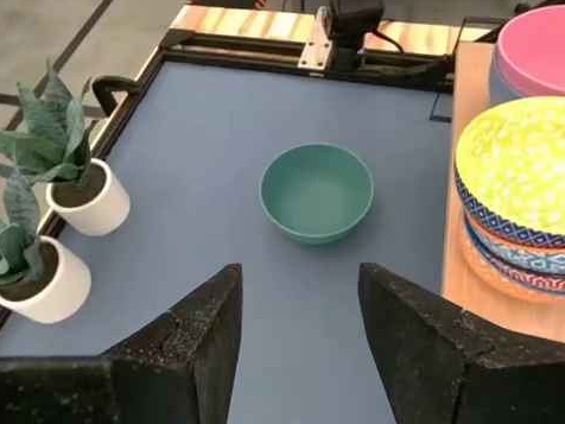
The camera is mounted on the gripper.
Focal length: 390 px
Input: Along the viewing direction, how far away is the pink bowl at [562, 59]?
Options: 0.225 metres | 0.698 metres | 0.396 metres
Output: 0.396 metres
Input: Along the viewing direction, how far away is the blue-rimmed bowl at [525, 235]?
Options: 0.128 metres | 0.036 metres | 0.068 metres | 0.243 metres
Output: 0.243 metres
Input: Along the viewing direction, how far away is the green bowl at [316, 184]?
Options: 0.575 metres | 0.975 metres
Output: 0.575 metres
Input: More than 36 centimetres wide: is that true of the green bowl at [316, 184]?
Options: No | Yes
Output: No
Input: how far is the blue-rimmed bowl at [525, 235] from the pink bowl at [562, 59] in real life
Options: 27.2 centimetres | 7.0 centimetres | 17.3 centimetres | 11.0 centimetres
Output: 27.2 centimetres
